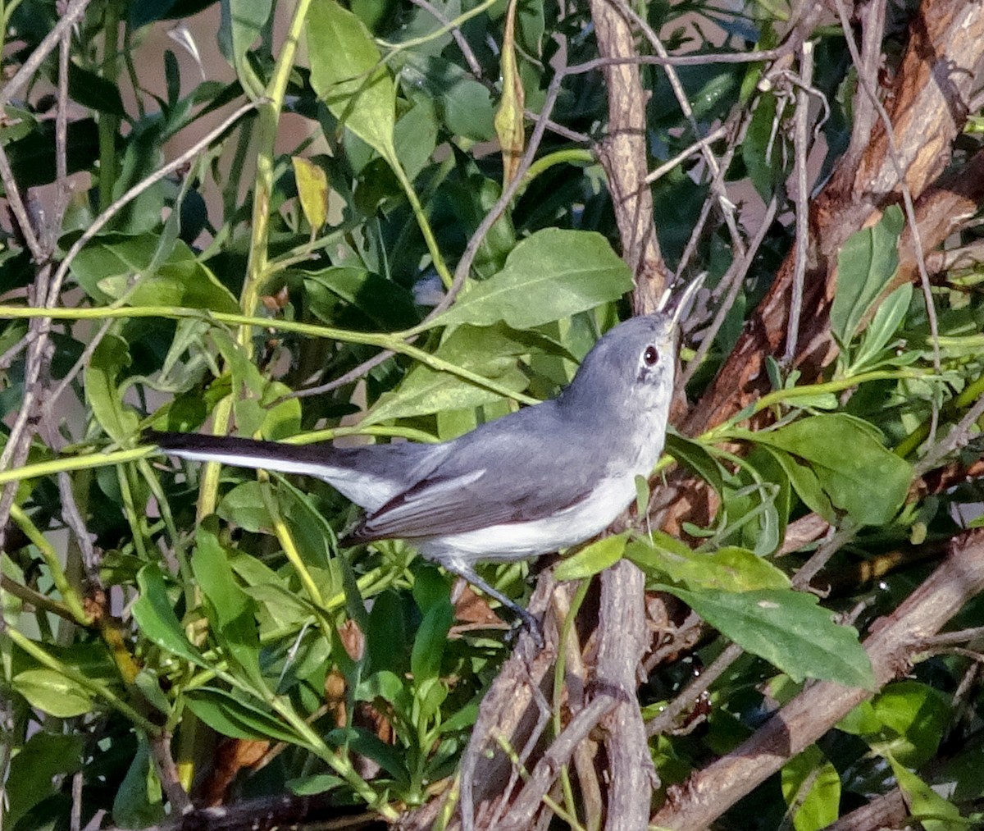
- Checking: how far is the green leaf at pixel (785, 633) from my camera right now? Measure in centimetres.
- I'd estimate 28.3 cm.
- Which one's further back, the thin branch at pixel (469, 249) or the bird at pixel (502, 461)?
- Looks like the bird.
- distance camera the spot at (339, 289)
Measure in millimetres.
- The depth is 337 mm.
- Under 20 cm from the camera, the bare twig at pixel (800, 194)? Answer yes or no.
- no
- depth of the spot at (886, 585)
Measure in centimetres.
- The camera is 36.0 cm from the spot at (886, 585).
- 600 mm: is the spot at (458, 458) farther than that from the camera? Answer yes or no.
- no
